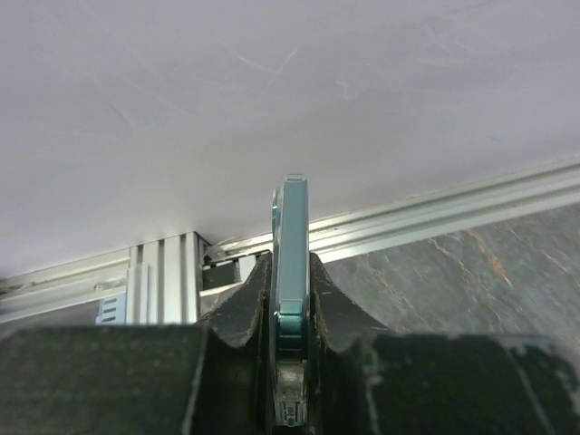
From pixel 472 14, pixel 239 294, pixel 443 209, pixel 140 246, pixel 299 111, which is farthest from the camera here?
pixel 140 246

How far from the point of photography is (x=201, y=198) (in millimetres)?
390

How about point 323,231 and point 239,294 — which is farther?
point 323,231

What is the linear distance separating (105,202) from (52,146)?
8.9cm

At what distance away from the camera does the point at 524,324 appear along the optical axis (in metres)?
0.331

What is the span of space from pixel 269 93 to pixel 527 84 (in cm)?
23.3

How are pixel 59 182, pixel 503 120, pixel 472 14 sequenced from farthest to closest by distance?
pixel 503 120 > pixel 59 182 > pixel 472 14

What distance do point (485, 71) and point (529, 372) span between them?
326 millimetres

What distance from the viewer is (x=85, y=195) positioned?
353mm

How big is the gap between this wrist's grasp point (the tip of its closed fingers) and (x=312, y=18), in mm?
170

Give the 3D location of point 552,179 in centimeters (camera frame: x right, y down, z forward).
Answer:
(29.9, -4.5, 40.9)

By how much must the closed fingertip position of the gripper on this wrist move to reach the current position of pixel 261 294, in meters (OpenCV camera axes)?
(-0.008, 0.003, -0.048)

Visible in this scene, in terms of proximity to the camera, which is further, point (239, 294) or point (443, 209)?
point (443, 209)

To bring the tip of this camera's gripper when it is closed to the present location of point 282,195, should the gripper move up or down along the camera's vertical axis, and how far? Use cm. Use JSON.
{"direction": "up", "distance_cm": 2.7}

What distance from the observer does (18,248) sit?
1.388 feet

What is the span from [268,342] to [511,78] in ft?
1.070

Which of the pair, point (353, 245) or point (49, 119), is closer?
point (49, 119)

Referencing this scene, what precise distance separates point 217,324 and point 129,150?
10.80 inches

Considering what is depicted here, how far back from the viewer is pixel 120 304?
427mm

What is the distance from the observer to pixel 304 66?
262 mm

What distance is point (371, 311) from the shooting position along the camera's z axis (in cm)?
36.5

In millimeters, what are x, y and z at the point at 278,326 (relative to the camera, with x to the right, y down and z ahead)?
(-4, 29, 96)

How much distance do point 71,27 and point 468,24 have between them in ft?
0.864

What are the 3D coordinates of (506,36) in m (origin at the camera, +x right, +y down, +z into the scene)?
(0.161, -0.139, 0.267)

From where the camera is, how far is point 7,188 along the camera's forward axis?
0.326 metres

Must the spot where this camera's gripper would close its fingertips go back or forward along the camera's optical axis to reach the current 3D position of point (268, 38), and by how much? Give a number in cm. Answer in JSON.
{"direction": "forward", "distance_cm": 8.8}

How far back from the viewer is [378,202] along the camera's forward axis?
0.459 meters
